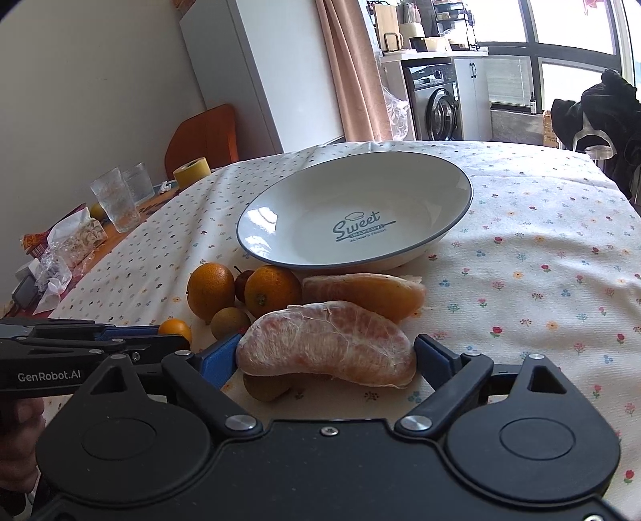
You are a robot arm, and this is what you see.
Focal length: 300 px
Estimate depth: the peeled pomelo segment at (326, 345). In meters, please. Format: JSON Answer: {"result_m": 0.124}
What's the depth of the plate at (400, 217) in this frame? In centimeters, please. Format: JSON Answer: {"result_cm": 26.3}
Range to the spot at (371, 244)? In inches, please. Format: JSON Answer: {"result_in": 9.4}
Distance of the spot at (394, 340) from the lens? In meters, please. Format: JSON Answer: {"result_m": 0.128}
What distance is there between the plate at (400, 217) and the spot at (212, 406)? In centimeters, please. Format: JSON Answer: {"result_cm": 23.5}
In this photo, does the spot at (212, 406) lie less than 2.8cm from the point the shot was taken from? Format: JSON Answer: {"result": false}
